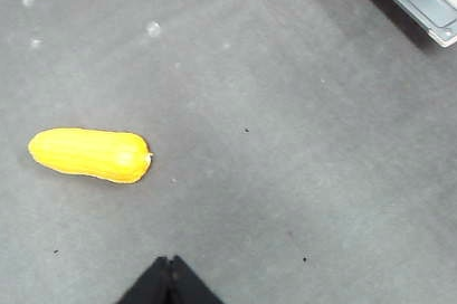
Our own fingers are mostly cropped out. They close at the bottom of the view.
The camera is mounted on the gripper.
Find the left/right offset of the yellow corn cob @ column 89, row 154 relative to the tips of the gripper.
Left 2.9 inches

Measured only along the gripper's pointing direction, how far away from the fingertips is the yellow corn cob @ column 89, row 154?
13.7 inches

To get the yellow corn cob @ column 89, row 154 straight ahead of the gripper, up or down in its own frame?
Down

